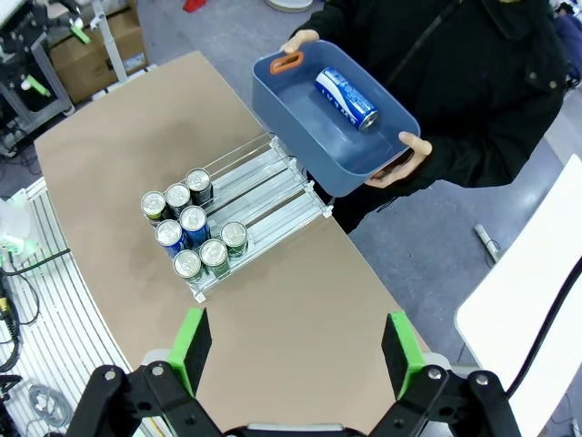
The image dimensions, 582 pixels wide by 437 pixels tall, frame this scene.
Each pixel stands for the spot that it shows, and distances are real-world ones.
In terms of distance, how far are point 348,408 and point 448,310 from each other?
1347mm

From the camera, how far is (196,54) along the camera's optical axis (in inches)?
36.06

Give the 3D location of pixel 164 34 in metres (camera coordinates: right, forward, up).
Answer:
(-0.934, 2.018, 1.435)

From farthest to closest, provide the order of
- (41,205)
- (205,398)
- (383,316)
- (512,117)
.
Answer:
(41,205) → (383,316) → (205,398) → (512,117)

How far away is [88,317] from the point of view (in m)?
0.758

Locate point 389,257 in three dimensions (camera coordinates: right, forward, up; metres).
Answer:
(0.567, 1.791, -0.170)

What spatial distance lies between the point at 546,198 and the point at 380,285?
0.804 m

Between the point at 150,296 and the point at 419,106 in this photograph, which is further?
the point at 150,296

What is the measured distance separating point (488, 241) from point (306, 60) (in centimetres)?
182.5

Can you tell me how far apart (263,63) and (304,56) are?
0.300 feet

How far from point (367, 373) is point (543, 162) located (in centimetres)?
272.3

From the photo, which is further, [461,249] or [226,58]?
[226,58]

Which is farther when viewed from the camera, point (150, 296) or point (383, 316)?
point (383, 316)

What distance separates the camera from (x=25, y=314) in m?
0.719

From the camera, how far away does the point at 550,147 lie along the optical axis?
232.8cm

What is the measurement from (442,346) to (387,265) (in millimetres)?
591

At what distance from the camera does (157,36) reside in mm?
2002

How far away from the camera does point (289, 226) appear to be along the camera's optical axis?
0.777 meters

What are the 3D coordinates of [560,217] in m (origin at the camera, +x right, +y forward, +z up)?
(1.036, 0.943, 0.038)

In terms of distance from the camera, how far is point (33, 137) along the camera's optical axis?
5.330ft

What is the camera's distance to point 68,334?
732 mm

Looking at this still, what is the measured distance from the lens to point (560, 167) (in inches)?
88.75

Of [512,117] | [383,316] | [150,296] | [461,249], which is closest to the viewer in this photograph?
[512,117]
